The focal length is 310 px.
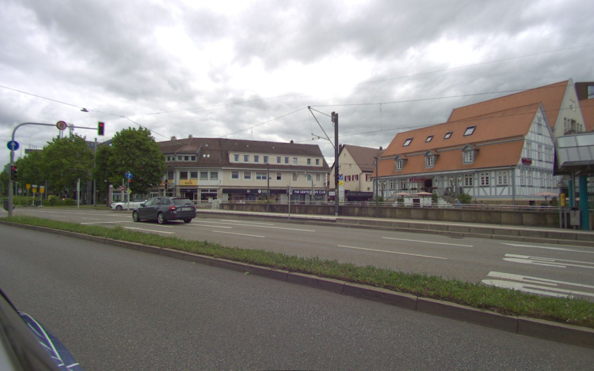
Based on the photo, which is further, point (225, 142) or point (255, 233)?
point (225, 142)

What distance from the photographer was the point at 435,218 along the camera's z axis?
18943 mm

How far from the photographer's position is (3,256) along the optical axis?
806 centimetres

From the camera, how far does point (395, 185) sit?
136 ft

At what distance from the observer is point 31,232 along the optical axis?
43.5 feet

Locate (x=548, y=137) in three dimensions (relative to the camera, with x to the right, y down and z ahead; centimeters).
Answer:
(2781, -494, 3359)

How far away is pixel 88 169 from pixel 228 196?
28.6 metres

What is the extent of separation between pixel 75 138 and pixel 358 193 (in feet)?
188

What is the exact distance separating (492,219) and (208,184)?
42.7 m

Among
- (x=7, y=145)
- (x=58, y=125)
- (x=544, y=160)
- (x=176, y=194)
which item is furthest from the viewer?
(x=176, y=194)

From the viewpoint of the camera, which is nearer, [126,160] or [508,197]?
[508,197]

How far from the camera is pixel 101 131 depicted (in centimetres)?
2212

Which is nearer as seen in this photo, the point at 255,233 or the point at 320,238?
the point at 320,238

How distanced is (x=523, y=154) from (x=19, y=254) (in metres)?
37.2

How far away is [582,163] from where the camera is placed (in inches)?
526

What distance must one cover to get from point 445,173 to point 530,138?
838 centimetres

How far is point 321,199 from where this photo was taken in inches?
2280

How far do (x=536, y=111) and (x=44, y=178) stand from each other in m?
88.3

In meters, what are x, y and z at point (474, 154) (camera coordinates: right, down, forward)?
(19.43, -3.14, 32.98)

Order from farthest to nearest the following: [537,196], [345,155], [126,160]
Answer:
[345,155] > [126,160] > [537,196]

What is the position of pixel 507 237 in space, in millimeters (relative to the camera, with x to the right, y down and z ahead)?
(8366, 2008, 11992)

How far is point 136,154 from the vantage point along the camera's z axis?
139ft

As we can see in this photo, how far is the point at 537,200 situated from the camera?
31.5 m
